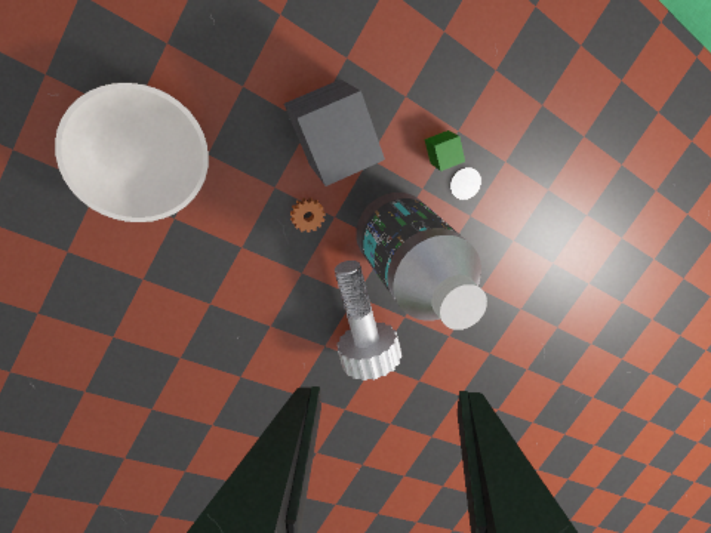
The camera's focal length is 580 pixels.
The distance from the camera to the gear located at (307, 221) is 41.9 cm.
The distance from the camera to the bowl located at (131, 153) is 37.1 cm.
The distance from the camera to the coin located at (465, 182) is 44.6 cm.
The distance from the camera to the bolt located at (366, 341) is 44.4 cm.
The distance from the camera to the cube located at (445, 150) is 41.0 cm.
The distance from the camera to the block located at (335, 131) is 35.3 cm.
